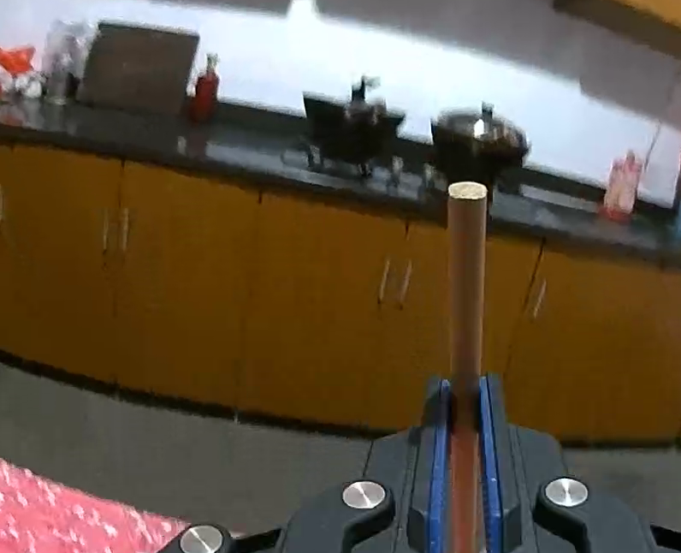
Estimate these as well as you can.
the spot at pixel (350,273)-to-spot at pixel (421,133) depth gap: 0.4 m
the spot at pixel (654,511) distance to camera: 1.3 m
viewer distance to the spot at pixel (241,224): 1.3 m
